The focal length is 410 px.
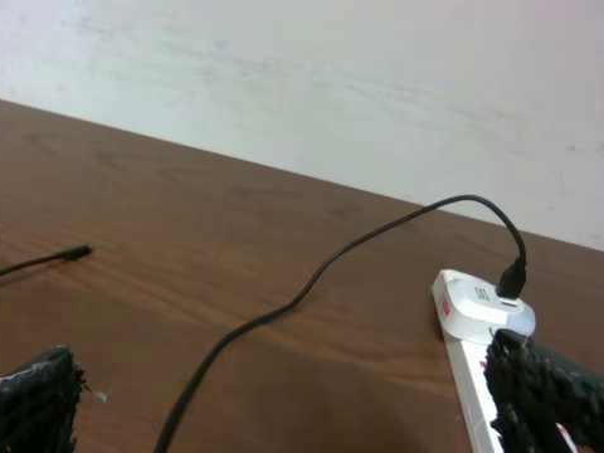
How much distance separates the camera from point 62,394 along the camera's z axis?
85mm

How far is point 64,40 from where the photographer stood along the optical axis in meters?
0.578

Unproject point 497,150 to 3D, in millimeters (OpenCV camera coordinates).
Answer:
(264, -103, 574)

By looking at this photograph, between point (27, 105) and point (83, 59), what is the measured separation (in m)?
0.143

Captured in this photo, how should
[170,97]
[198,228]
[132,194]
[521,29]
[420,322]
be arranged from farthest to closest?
[170,97]
[521,29]
[132,194]
[198,228]
[420,322]

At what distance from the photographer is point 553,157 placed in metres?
0.571

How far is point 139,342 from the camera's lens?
29.7 cm

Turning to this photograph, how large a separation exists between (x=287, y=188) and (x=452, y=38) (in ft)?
0.918

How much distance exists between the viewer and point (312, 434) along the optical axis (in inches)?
10.59

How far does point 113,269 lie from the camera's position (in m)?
0.356

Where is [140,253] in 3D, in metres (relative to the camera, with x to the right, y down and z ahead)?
(-0.158, 0.026, 0.386)

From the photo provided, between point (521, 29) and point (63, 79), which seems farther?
point (63, 79)

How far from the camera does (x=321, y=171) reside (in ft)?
2.038

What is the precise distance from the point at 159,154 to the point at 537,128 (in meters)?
0.519

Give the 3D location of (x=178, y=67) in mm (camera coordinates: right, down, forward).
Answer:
(-180, -231, 576)

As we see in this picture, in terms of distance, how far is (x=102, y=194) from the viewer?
18.05 inches

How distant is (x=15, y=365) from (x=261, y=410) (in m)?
0.167

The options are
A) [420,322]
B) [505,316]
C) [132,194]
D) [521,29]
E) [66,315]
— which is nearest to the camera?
[66,315]

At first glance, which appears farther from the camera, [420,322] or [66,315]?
[420,322]

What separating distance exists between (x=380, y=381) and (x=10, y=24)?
0.705 m

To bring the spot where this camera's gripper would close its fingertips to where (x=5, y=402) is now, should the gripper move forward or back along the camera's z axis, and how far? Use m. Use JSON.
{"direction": "back", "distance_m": 0.027}

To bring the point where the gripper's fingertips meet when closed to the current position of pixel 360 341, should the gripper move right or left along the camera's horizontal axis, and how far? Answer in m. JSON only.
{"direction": "right", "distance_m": 0.057}

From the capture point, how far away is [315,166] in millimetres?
619

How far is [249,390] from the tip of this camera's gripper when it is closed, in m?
0.210

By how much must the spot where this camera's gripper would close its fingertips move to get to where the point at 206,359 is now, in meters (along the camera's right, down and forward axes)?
(-0.063, 0.064, 0.203)

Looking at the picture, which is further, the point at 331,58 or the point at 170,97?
the point at 170,97

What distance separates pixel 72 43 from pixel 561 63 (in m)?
0.664
